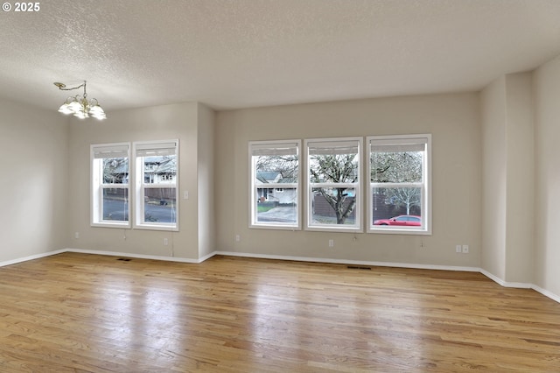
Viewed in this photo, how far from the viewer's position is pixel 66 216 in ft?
17.7

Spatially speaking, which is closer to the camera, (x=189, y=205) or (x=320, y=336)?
(x=320, y=336)

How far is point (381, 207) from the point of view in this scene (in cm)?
440

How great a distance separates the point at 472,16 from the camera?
2240 mm

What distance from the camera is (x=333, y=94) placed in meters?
4.14

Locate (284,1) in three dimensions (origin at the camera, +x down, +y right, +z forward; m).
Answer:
(-1.44, 0.04, 2.06)

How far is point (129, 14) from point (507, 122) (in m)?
4.40

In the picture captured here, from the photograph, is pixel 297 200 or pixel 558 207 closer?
pixel 558 207

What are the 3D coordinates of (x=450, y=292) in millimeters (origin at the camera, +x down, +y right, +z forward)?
(1292, 2086, 3244)

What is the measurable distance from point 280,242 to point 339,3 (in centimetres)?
364

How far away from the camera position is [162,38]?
2.57m

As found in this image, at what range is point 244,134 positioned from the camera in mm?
4926

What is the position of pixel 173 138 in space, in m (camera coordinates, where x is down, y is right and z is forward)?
(-0.85, -1.88, 4.69)

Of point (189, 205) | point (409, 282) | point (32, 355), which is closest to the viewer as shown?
point (32, 355)

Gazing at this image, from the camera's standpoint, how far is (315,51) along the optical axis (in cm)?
283

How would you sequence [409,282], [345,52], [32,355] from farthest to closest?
[409,282], [345,52], [32,355]

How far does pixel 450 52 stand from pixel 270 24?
1976 millimetres

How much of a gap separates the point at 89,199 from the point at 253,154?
340 centimetres

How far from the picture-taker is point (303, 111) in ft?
15.3

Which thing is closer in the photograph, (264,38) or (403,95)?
(264,38)

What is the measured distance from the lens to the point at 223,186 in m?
5.05

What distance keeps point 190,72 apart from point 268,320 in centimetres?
303

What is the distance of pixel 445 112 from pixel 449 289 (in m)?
2.61
